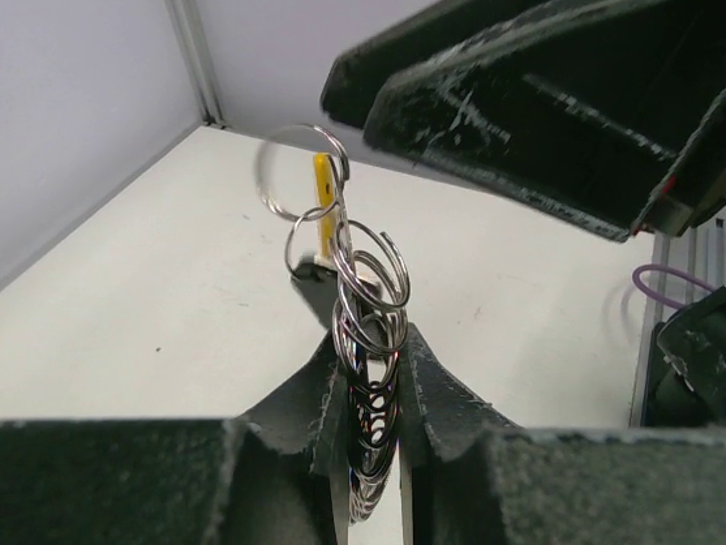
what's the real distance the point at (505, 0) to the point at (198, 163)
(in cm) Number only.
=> 72.2
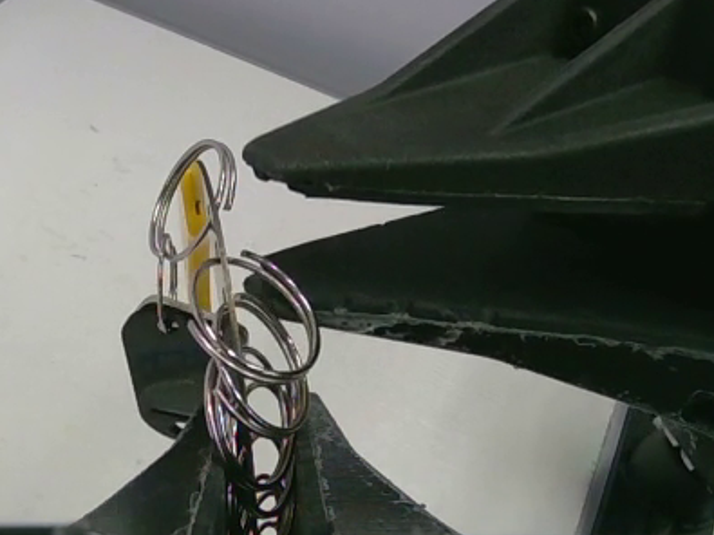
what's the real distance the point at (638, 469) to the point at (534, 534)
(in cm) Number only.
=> 8.0
